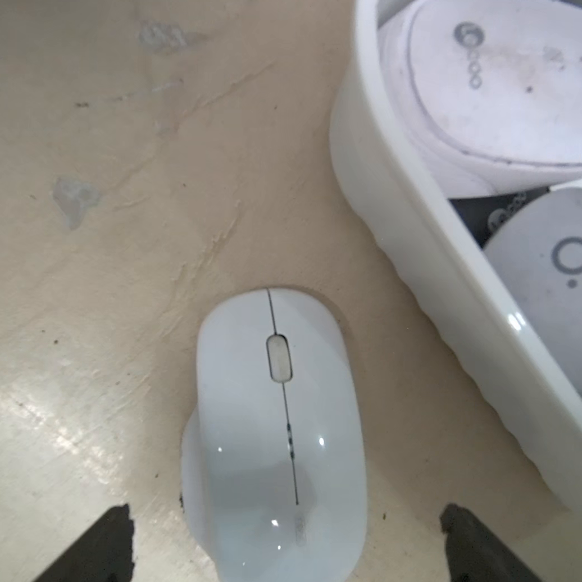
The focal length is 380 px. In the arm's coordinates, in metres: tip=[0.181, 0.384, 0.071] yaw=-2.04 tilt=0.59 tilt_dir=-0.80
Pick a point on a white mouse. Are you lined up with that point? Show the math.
White mouse: pixel (274, 471)
Where the gripper would land: (271, 491)
Offset right in the picture ≈ 0.001 m
Offset up in the picture ≈ 0.006 m
Picture right, in the arm's axes = (cos(yaw), sin(yaw)) = (cos(-2.04), sin(-2.04)) = (-0.452, -0.892)
Picture up, in the arm's axes = (-sin(yaw), cos(yaw)) = (0.892, -0.452)
Move = offset right × picture right + offset up × picture up = 0.001 × (-0.452, -0.892) + 0.006 × (0.892, -0.452) = (0.005, -0.004) m
Goal = tip + move = (0.181, 0.384) + (0.005, -0.004) = (0.186, 0.380) m
Distance to move = √(0.005² + (-0.004)²) = 0.006 m
Lined up (within 0.02 m)? 0.006 < 0.02, so yes
